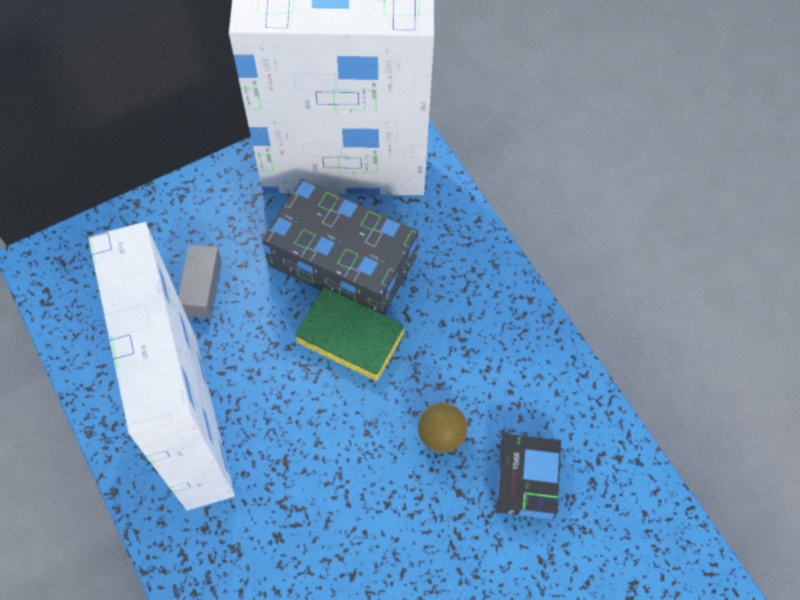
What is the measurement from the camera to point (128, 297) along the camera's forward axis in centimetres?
92.4

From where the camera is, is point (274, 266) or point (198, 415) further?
point (274, 266)

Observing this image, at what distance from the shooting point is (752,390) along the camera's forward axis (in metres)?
1.971

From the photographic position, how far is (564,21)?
2362 mm

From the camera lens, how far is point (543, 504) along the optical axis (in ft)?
3.609

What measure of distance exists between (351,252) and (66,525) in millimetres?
979

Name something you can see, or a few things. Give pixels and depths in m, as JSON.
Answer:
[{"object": "box", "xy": [159, 367], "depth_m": 0.894}]

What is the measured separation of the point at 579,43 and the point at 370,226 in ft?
4.334

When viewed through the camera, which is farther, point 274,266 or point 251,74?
point 274,266

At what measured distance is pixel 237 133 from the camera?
5.370ft

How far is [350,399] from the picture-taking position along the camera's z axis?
3.876 ft

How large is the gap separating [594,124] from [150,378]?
1.567m

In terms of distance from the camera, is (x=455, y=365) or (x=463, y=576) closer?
(x=463, y=576)

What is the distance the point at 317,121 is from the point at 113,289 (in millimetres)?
346

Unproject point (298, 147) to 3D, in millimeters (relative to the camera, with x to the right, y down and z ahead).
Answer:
(-122, -183, 1206)

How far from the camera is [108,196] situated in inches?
62.90

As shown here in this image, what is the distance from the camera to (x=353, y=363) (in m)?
1.176

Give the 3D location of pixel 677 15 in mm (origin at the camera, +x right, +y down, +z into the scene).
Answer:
(655, -671, 2374)
